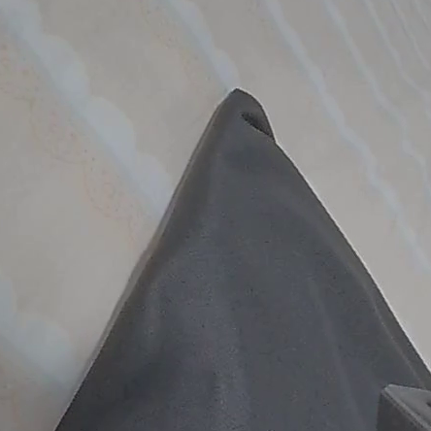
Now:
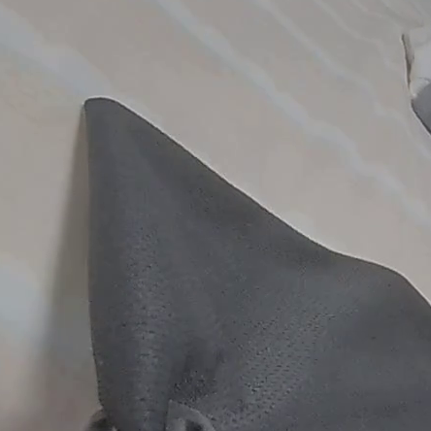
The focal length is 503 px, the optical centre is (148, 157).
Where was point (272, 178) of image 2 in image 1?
[301, 150]
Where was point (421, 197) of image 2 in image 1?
[415, 227]
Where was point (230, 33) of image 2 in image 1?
[306, 38]
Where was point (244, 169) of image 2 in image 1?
[283, 134]
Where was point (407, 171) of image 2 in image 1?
[411, 202]
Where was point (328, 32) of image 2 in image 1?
[385, 69]
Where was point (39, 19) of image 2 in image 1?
out of view
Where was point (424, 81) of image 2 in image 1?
out of view
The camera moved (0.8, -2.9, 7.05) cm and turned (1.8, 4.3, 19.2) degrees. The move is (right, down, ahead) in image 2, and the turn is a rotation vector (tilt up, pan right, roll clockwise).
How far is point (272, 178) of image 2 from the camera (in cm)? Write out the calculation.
In image 1: (301, 150)
Lens distortion: small
Corrected for the turn = (301, 150) rotated by (-1.8, -4.3, -19.2) degrees = (253, 123)
Shift in y = 123 − 178 = -55 px
Pixels from centre = 123 − 157 = -34 px
Depth = (focal length × move down − pixels from centre × move ahead) / shift = (503 × (-2.9) − (-34) × 7.05) / (-55) = (-1458.7 − (-239.7)) / (-55) = -1219 / (-55) = 22.2 cm
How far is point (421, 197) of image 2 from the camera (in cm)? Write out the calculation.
In image 1: (415, 227)
Lens distortion: too large to triangulate
Depth ≈ 32.6 cm
